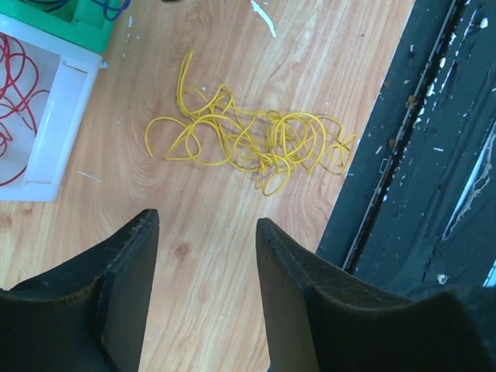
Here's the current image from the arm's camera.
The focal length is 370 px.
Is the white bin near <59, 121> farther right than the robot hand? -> No
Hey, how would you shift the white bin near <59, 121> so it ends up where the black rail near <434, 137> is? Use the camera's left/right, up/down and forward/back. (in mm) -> 303 to the right, 7 down, 41 forward
